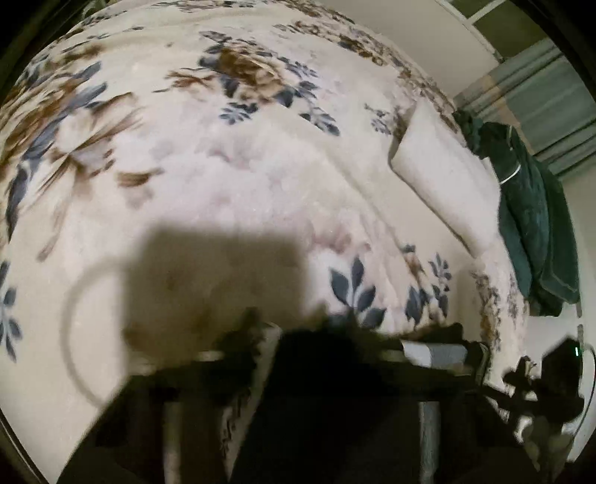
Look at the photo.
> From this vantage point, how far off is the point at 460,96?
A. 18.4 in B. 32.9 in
B. 32.9 in
